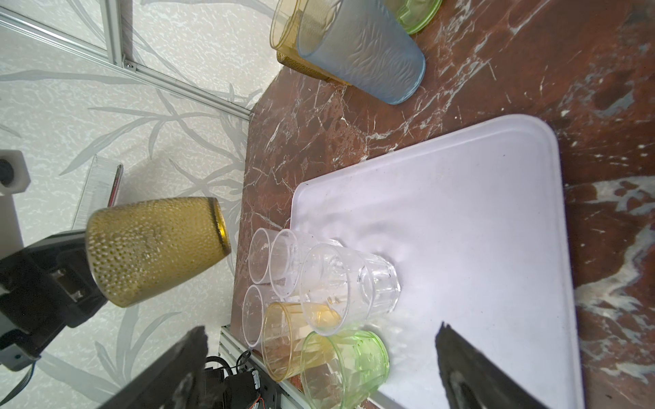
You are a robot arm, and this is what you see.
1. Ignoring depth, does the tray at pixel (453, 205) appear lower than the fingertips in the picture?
no
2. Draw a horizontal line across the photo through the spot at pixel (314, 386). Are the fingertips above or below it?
above
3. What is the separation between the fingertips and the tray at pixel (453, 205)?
19.9 centimeters
